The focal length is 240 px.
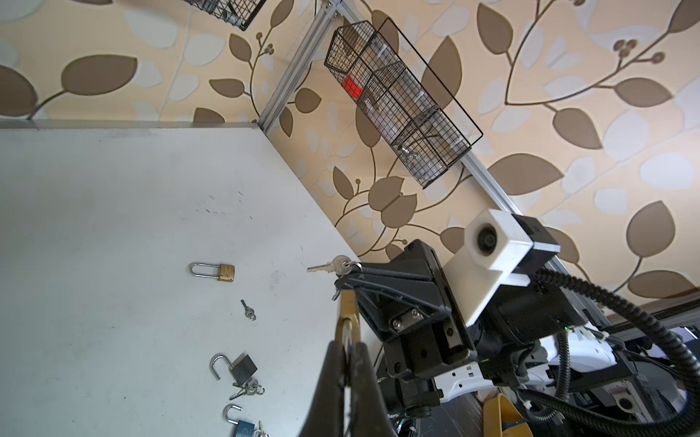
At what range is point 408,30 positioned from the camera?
59.9 cm

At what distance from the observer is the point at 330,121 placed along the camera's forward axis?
76.0 cm

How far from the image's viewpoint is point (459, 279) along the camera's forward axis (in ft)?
0.676

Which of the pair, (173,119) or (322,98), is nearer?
(173,119)

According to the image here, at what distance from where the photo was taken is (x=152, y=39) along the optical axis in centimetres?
43.9

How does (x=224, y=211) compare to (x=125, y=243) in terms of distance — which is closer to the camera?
(x=125, y=243)

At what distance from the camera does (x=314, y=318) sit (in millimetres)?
540

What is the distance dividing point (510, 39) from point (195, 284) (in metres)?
0.777

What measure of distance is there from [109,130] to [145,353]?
39.6 centimetres

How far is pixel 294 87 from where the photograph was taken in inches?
30.19

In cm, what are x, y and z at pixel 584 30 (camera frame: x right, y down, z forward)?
(46.0, -34.3, 47.5)

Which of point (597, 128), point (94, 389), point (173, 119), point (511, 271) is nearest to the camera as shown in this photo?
point (511, 271)

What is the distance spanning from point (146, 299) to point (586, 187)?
33.97 inches

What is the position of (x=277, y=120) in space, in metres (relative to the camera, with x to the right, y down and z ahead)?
(-0.248, -0.314, 0.837)

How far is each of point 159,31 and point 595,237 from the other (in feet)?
3.200

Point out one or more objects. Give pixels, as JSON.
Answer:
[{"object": "key", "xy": [333, 266]}]

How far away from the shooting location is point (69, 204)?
0.364 m

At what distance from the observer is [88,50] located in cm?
39.0
